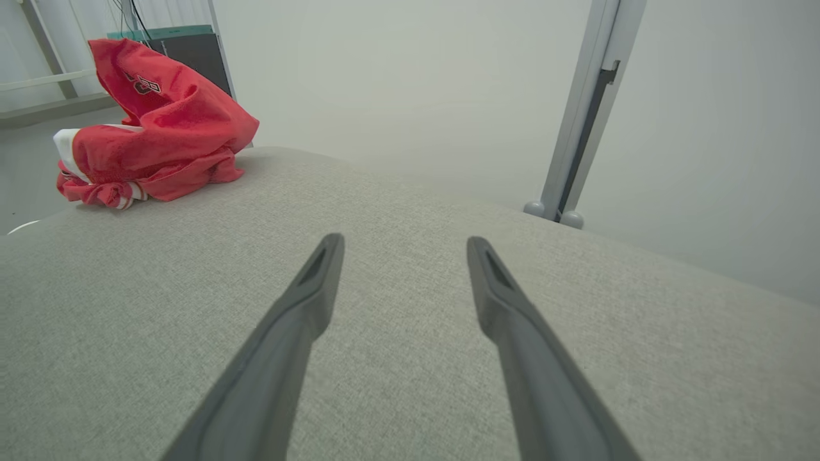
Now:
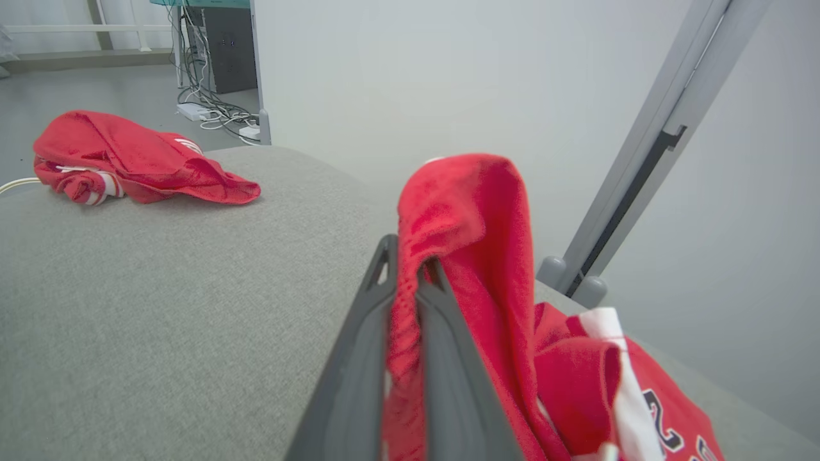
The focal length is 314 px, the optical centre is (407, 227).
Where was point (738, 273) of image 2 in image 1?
[688, 178]
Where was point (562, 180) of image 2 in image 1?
[526, 130]
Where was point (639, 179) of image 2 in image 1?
[590, 115]
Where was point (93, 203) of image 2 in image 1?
[123, 207]
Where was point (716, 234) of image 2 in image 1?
[663, 148]
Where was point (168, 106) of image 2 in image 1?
hidden
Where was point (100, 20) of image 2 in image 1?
[60, 70]
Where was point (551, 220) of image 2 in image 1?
[523, 168]
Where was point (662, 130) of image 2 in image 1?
[601, 68]
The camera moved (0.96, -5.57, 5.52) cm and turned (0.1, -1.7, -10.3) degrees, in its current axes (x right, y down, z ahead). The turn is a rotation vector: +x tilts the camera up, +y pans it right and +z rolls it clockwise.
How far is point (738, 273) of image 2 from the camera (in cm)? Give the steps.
Same point in image 1: (688, 178)
Lens distortion: too large to triangulate
Estimated depth: about 39.3 cm
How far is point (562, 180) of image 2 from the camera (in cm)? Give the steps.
Same point in image 1: (526, 130)
Lens distortion: small
Without the rotation = (526, 130) rotated by (-0.1, 1.7, 10.3) degrees = (552, 153)
Shift in y = 153 - 180 = -27 px
Pixels from centre = 153 - 227 = -74 px
Depth = (focal length * move down - pixels from centre * move ahead) / shift = (314 * (-5.57) - (-74) * 5.52) / (-27) = (-1748.98 - (-408.48)) / (-27) = -1340.5 / (-27) = 49.6 cm
